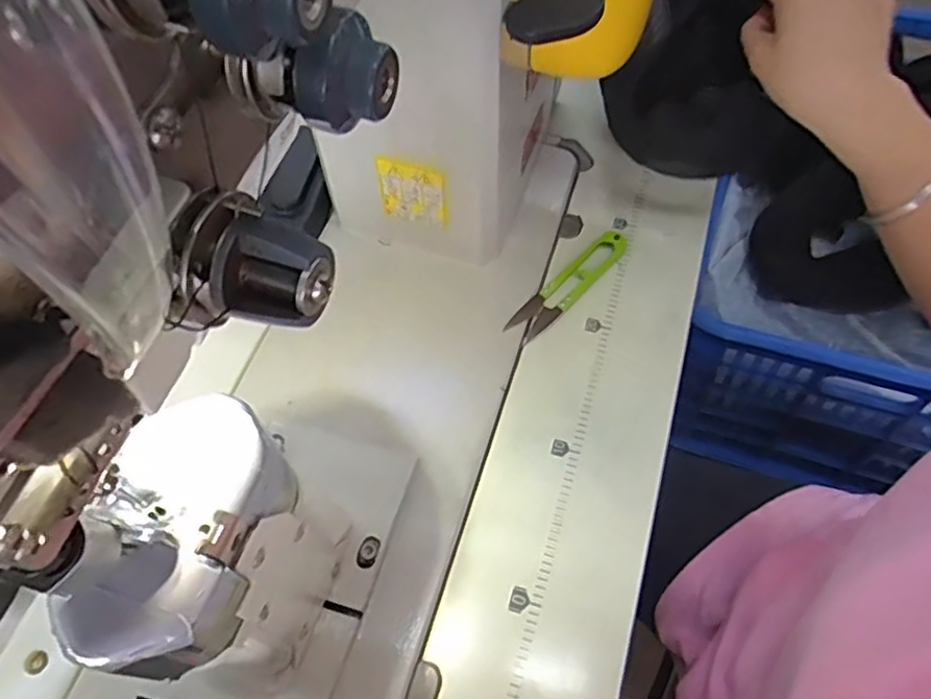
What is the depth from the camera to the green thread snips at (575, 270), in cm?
50.7
